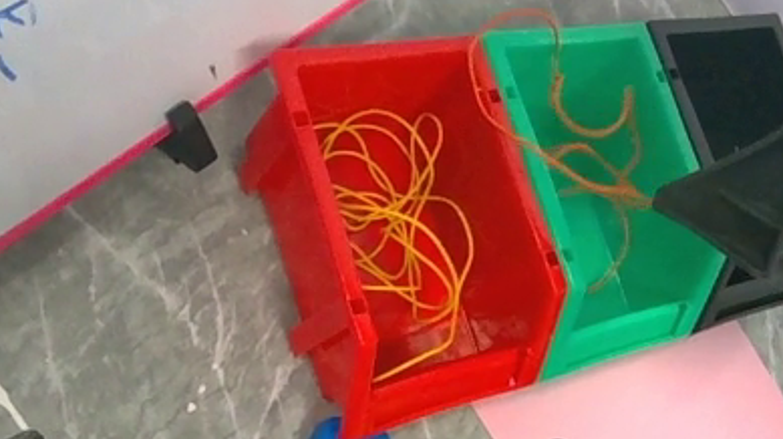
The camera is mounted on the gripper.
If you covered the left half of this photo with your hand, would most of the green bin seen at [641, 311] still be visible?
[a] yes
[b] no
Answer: a
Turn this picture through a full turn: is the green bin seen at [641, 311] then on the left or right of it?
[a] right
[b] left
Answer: a
